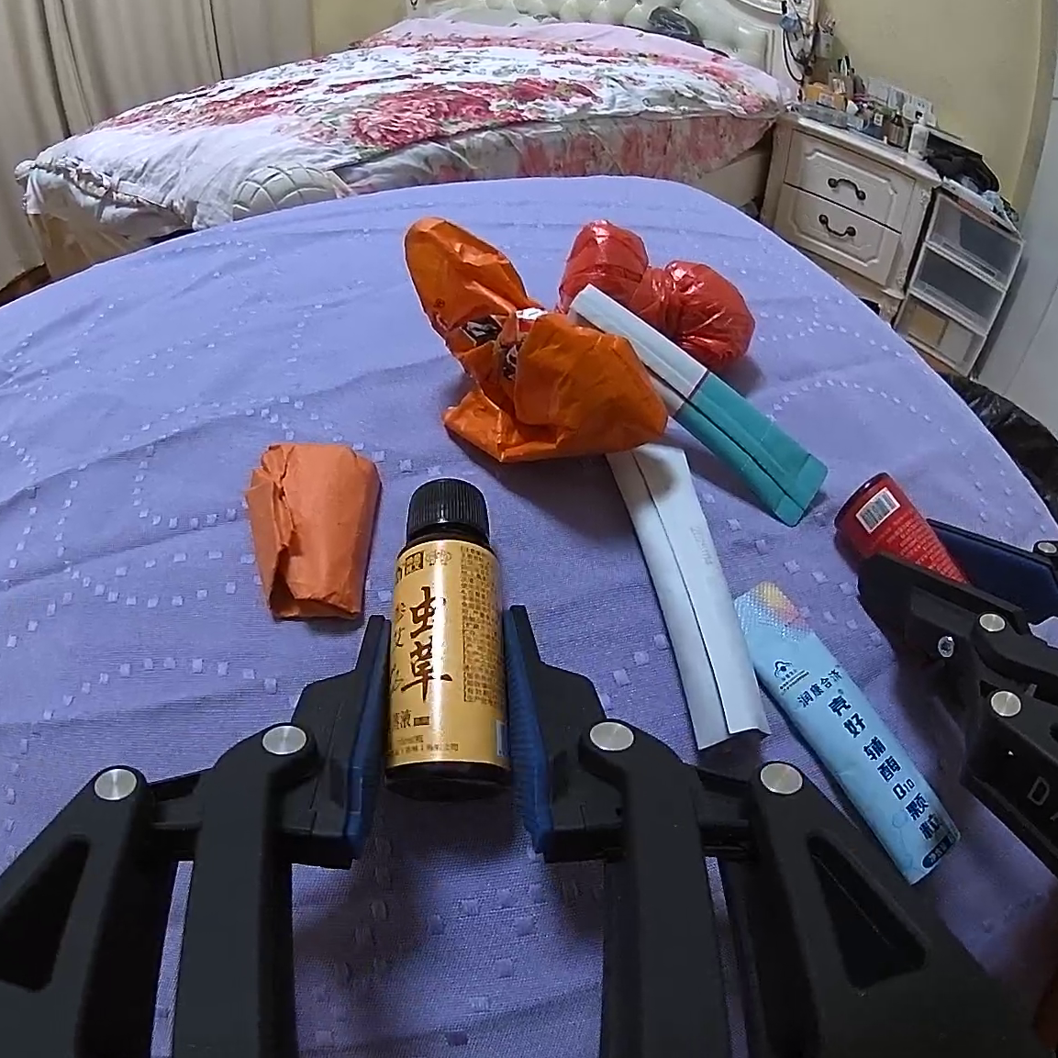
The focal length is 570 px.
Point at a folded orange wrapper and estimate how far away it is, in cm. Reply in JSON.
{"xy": [315, 533], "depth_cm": 13.7}
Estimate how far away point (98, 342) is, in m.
0.240
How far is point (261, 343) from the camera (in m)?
0.220
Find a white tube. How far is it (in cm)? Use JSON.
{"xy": [686, 593], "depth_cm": 12.0}
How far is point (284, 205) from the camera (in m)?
0.380
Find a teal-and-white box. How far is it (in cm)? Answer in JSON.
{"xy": [714, 400], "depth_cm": 14.9}
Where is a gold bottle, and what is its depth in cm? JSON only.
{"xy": [445, 666], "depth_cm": 9.9}
